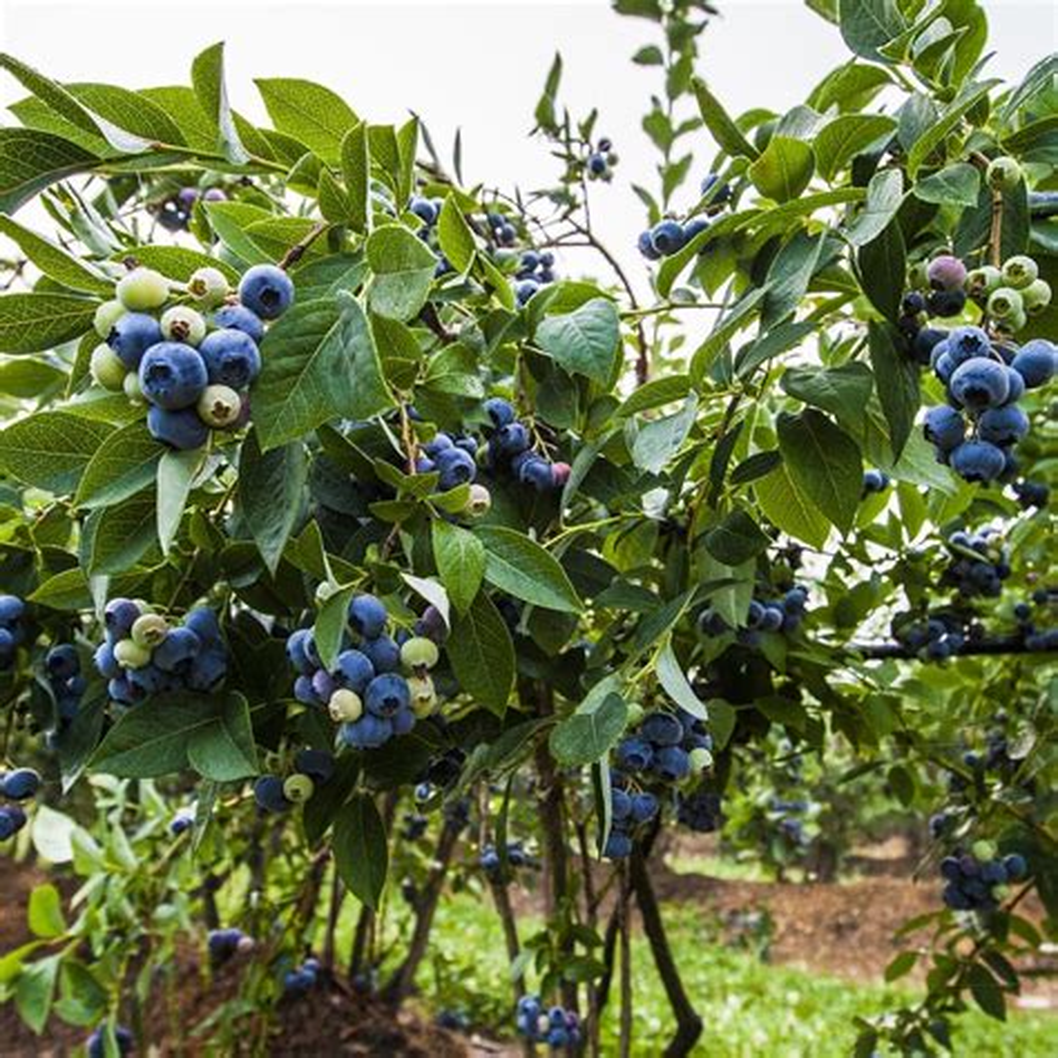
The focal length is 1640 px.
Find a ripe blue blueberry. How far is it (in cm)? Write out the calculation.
Pixel: (172, 376)
Edges: (159, 342), (186, 407)
Size in pixels = √((186 − 159)² + (407 − 342)²) = 70 px
Actual size ≈ 1.7 cm
Depth = focal length × actual size ÷ size in pixels = 1640 × 1.7 ÷ 70 = 39.8 cm
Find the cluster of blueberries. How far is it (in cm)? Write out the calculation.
Pixel: (188, 349)
Edges: (114, 391), (291, 282)
Size in pixels = √((291 − 114)² + (391 − 282)²) = 208 px
Actual size ≈ 5.1 cm
Depth = focal length × actual size ÷ size in pixels = 1640 × 5.1 ÷ 208 = 40.2 cm
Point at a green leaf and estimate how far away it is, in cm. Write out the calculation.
Pixel: (318, 371)
Edges: (262, 447), (362, 311)
Size in pixels = √((362 − 262)² + (447 − 311)²) = 169 px
Actual size ≈ 4.2 cm
Depth = focal length × actual size ÷ size in pixels = 1640 × 4.2 ÷ 169 = 40.8 cm
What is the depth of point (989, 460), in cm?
45.0
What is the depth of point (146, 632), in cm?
47.8
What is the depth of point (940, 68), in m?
0.48
